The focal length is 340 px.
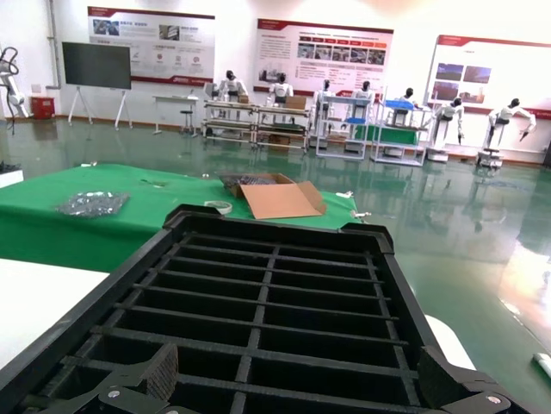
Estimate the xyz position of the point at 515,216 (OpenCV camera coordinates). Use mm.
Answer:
(2790, 80, 3914)

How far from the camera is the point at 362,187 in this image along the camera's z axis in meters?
4.411

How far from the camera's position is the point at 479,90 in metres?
5.860

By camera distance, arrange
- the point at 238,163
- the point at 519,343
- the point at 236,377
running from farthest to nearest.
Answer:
the point at 238,163 > the point at 519,343 > the point at 236,377

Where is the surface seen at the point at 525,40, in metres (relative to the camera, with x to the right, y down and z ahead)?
(4.150, -2.809, 5.577)

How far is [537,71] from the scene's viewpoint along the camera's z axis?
5.618 meters

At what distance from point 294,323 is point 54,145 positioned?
5.626m

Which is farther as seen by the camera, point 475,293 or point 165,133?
point 165,133

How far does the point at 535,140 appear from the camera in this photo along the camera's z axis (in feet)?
19.749

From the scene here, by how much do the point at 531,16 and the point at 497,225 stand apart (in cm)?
425.8

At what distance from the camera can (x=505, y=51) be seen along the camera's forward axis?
5621 mm

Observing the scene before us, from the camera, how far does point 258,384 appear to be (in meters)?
0.295

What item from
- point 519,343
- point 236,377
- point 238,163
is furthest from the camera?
point 238,163

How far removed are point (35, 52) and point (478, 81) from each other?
785.7 cm

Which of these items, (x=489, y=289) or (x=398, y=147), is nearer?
(x=489, y=289)

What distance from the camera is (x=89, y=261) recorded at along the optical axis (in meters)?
0.832

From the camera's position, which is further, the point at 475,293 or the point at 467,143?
the point at 467,143

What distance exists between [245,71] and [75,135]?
10.306 feet

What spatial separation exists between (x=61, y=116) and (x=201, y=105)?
9.591 feet

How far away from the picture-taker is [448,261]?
2699mm

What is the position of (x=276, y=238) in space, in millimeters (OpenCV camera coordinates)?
(-1, 46, 530)

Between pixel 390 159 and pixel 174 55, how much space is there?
437.4 cm

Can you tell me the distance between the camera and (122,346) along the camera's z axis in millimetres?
306
